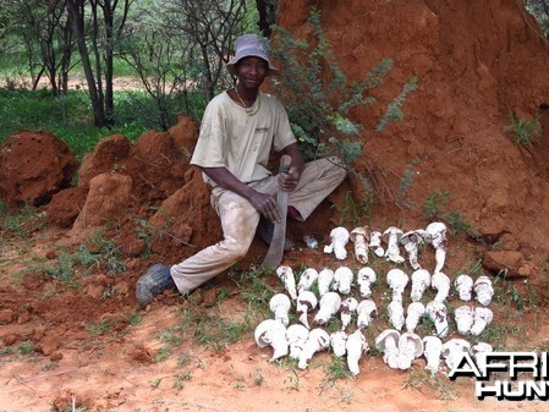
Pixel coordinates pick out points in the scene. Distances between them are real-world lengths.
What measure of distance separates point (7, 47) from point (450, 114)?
1408 centimetres

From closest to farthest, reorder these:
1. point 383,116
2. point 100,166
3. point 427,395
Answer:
point 427,395 → point 383,116 → point 100,166

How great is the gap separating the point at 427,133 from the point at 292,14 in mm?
1384

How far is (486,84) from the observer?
5.18 meters

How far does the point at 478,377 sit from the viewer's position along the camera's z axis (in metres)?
3.69

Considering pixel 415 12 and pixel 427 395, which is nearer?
pixel 427 395

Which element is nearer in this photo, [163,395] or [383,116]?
[163,395]

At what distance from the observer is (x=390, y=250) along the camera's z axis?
4636 millimetres

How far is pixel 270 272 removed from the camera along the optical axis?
4.73 meters

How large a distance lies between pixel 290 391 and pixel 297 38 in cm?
275

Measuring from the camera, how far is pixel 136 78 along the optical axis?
1474cm

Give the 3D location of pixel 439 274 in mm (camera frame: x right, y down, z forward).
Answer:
(986, 409, 4379)

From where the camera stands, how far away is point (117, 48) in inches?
364

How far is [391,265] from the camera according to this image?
182 inches

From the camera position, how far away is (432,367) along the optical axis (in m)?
3.78

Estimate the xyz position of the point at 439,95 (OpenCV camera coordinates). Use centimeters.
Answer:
(113, -76, 504)

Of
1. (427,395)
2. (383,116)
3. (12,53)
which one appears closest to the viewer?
(427,395)

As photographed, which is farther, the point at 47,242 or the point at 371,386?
the point at 47,242

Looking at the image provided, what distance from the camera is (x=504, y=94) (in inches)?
208

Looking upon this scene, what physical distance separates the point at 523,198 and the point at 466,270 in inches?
29.0

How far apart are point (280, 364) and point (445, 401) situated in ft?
2.88

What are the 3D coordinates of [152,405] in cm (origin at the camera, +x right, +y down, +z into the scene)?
(-59, 96, 359)

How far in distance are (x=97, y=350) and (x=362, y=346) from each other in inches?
58.4
